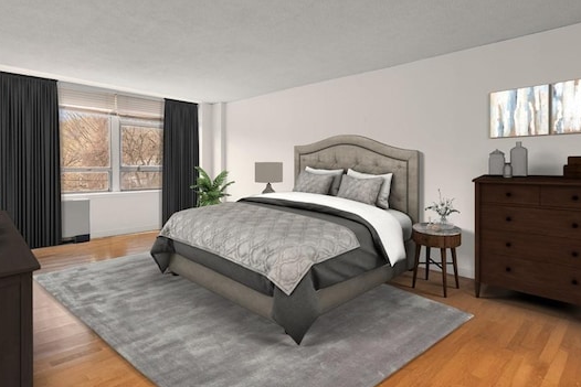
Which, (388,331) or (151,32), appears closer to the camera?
(388,331)

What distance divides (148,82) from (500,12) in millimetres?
4381

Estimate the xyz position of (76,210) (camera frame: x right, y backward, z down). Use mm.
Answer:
(-3163, -5273, 239)

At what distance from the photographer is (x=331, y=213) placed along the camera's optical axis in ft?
10.7

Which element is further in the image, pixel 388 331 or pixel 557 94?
pixel 557 94

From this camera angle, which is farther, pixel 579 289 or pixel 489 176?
pixel 489 176

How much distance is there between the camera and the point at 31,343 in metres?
1.62

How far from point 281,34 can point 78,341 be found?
116 inches

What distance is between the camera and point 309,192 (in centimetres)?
446

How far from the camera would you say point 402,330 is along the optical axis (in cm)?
258

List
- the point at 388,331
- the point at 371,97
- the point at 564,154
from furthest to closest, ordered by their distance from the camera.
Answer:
the point at 371,97, the point at 564,154, the point at 388,331

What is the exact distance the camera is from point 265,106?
19.7ft

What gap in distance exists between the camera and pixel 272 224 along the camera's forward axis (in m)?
2.97

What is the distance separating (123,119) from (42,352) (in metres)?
4.41

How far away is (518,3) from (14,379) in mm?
3817

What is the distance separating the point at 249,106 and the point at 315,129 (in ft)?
5.71

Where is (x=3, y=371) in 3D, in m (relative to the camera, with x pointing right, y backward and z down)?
(-1.23, -1.56, 0.76)

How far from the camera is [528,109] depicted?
10.6 ft

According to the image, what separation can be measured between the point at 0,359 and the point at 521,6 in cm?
384

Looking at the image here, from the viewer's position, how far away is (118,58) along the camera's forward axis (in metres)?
3.97

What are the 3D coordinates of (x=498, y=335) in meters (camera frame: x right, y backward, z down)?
(1.46, -2.51, 1.00)

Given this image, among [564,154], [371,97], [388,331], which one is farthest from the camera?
[371,97]

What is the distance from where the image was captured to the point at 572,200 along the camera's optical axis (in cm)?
262
